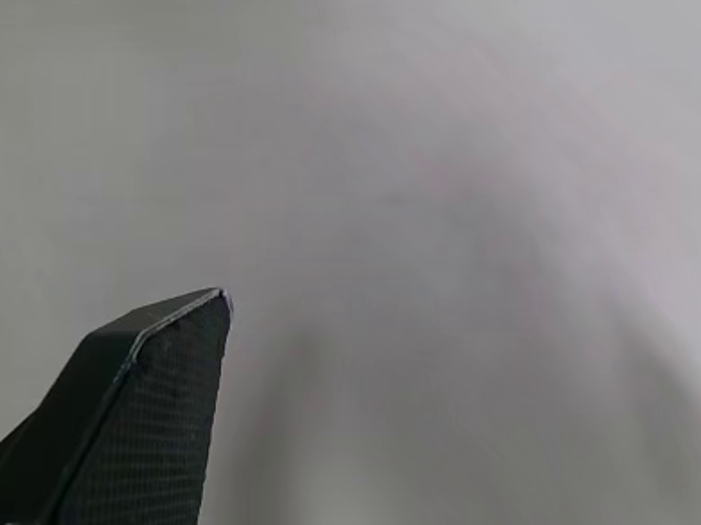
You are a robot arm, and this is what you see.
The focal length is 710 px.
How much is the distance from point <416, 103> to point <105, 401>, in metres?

~0.138m

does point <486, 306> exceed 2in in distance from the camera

Yes

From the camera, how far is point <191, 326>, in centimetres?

~8.8cm

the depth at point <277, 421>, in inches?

~5.0in

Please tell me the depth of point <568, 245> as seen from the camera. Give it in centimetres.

~16.7cm

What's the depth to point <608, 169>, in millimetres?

~187mm

